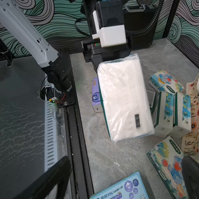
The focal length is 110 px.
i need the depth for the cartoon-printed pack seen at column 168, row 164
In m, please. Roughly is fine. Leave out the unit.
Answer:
0.29
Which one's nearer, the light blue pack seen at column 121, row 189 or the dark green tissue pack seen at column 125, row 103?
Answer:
dark green tissue pack
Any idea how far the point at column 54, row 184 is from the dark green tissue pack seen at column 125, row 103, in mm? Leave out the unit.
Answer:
91
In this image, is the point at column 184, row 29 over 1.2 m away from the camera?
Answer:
no
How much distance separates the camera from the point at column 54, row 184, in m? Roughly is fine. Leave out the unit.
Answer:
0.09
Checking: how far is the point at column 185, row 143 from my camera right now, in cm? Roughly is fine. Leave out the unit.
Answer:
36
